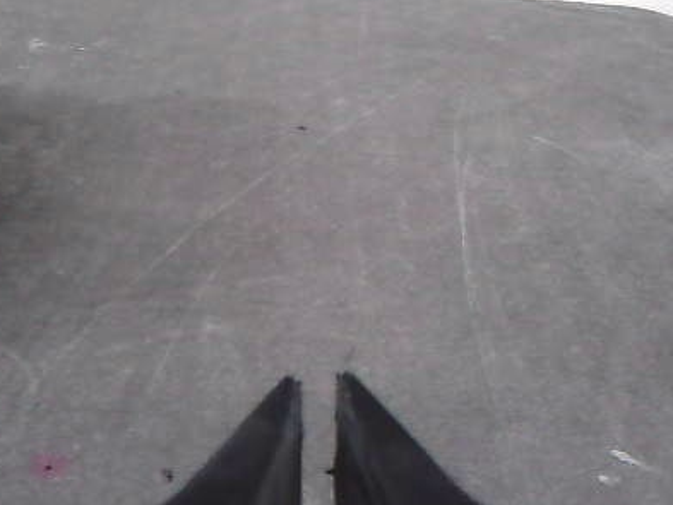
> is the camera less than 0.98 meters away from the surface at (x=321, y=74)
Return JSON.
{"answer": true}
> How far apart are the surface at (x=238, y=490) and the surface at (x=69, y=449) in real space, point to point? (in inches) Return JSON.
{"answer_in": 7.2}
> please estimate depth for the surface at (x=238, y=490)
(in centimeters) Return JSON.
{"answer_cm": 8.7}
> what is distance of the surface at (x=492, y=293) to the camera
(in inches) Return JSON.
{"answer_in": 13.6}
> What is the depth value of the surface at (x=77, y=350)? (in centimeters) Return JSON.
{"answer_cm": 28.6}
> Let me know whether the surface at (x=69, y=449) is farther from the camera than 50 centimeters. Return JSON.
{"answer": false}
